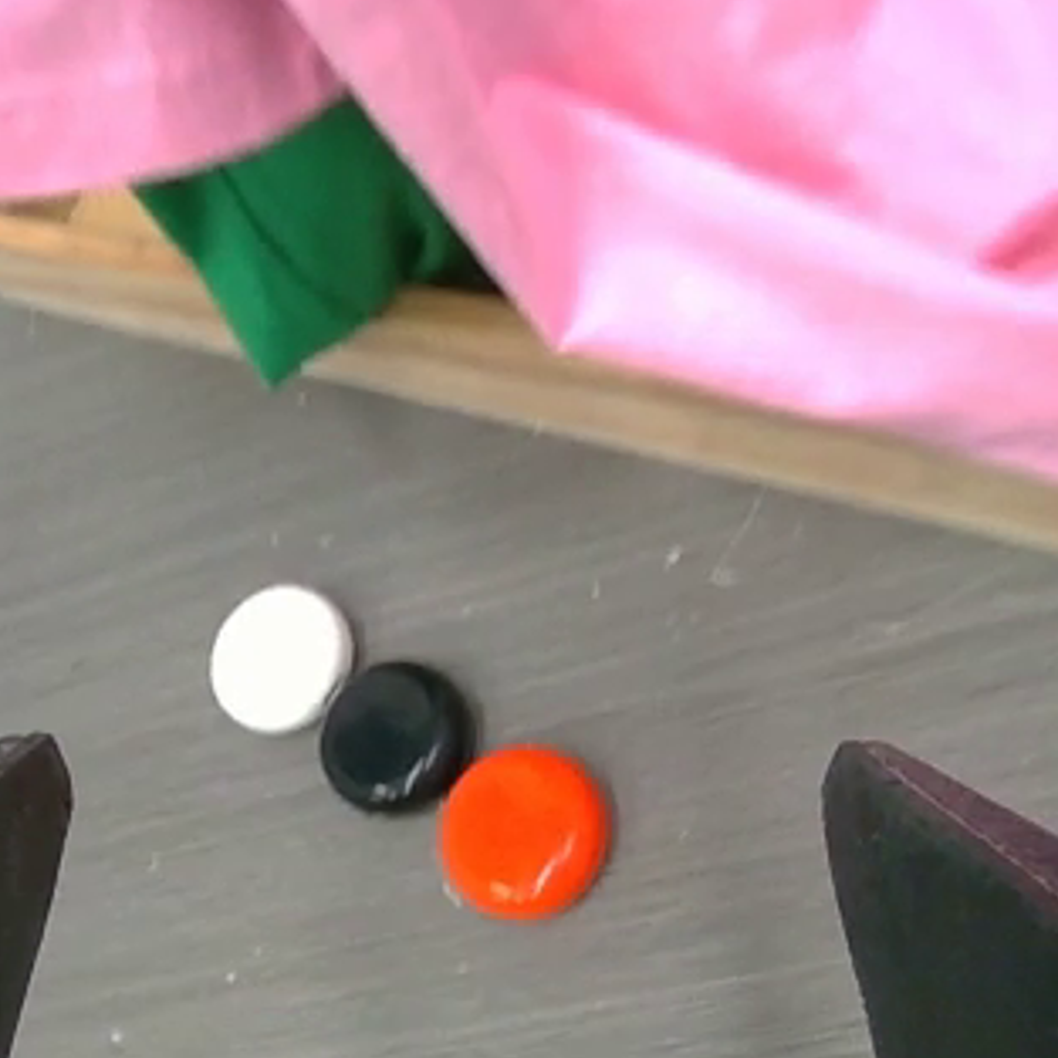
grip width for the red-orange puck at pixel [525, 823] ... 1.9 inches
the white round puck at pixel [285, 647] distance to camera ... 17.1 inches
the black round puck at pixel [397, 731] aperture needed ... 1.9 inches
